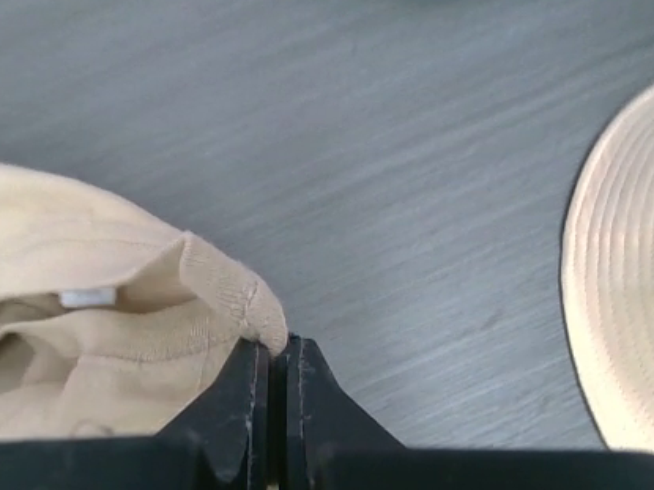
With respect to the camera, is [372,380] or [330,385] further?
[372,380]

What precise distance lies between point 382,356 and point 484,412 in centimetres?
6.1

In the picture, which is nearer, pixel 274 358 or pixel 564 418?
pixel 274 358

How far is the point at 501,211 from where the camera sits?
0.348 metres

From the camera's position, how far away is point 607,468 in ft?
0.111

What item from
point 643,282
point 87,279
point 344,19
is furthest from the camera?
point 344,19

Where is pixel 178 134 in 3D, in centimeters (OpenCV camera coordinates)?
(-8.4, -6.2, 34.7)

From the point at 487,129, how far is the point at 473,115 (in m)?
0.011

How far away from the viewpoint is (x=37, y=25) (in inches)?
13.98

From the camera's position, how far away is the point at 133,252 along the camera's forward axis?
21.5 cm

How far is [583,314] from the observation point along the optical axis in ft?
1.096

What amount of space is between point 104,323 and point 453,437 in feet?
0.638

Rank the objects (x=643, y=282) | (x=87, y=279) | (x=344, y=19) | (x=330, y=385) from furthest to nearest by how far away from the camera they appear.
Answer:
(x=344, y=19) > (x=643, y=282) > (x=87, y=279) > (x=330, y=385)

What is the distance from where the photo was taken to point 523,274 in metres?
0.342

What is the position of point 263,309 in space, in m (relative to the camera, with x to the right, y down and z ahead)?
(-0.014, 0.015, 0.140)

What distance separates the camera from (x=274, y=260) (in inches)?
13.22

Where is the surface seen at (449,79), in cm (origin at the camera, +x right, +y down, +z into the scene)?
(7.0, -9.4, 36.1)

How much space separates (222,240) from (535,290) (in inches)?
6.77

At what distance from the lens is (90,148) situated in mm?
342

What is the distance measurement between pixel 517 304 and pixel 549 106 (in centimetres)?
11.6

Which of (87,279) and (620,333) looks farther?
(620,333)

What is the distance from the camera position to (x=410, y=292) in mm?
337

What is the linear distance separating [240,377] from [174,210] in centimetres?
24.5
